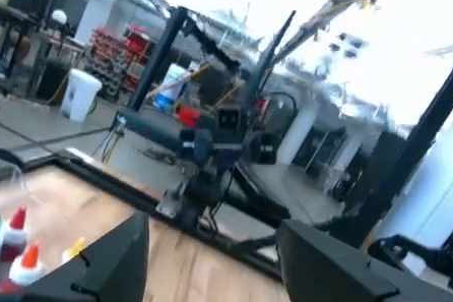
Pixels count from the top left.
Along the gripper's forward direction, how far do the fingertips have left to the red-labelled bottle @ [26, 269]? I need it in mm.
I'd say 163 mm.

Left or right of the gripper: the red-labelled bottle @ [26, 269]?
Left, that's it.

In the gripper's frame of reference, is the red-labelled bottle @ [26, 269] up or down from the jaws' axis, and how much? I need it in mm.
Move the gripper 138 mm down.

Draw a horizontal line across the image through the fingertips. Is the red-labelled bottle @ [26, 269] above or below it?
The red-labelled bottle @ [26, 269] appears below the fingertips in the image.

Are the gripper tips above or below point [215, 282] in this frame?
In the frame, the gripper tips are above point [215, 282].

